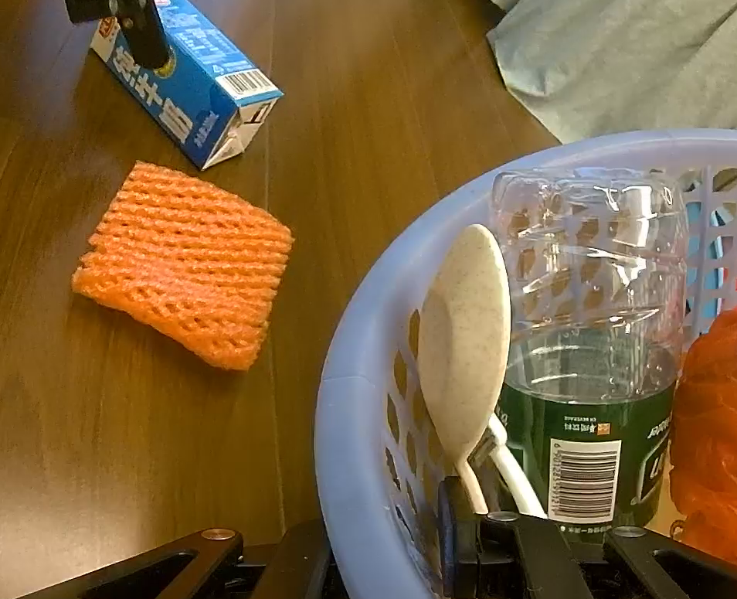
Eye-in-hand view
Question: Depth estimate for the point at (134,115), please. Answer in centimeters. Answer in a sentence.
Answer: It's 29.4 cm away.

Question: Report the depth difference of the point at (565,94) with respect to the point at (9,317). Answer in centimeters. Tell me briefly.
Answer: Roughly 48.5 cm farther from the camera.

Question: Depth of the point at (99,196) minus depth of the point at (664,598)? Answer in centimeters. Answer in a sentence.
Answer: It's 19.9 cm farther away.

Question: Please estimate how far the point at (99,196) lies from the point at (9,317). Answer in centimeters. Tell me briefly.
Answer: Around 7.7 cm.

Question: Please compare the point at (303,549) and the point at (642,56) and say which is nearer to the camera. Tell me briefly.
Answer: Looks like the point at (303,549).

